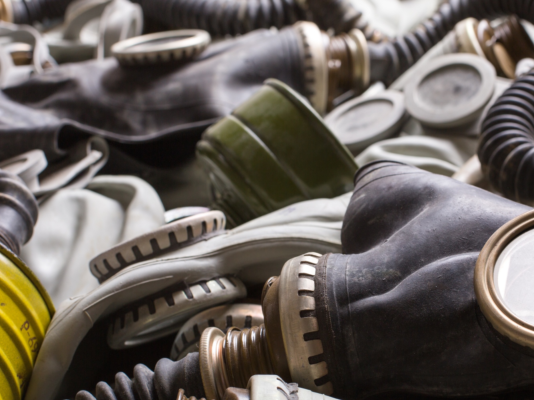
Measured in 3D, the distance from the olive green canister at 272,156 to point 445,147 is 0.143 m.
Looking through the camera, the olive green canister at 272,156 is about 0.535 m away.
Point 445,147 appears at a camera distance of 0.621 m.
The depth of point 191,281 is 0.457 m.
